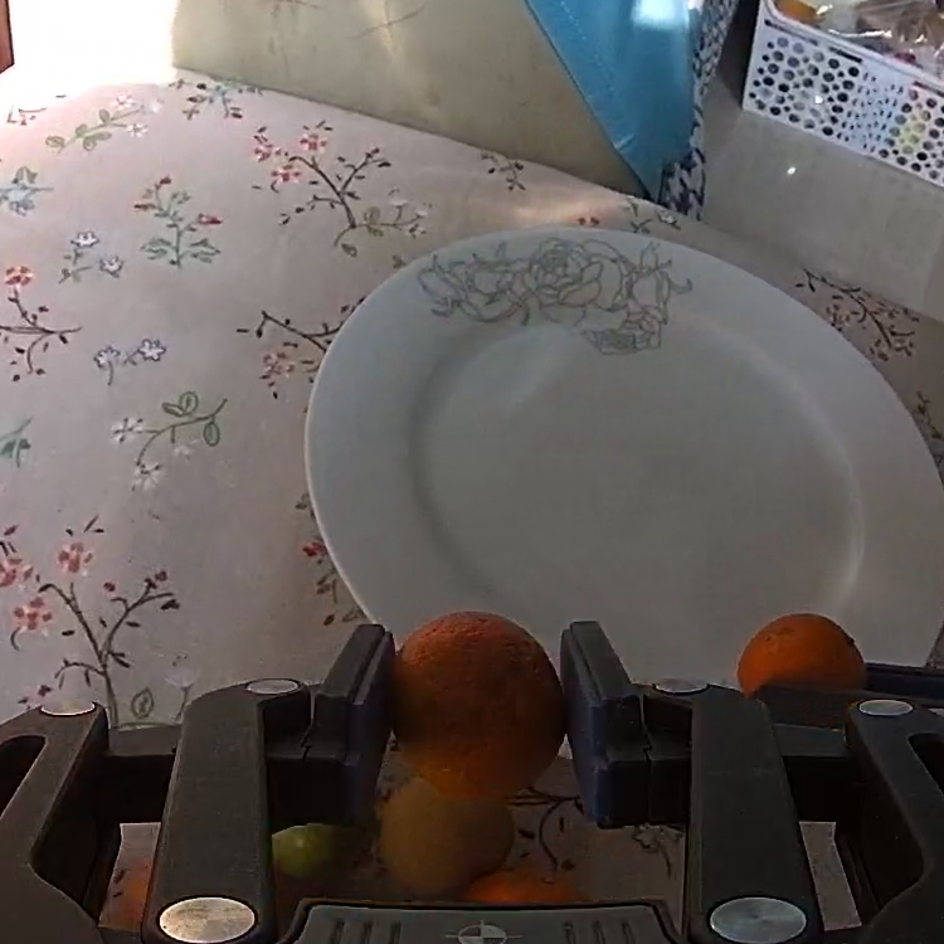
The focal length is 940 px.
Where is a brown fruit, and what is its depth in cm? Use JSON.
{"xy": [480, 713], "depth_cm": 12.9}
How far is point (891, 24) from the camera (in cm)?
104.8
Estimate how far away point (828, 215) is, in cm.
112.8
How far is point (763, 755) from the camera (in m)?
0.085
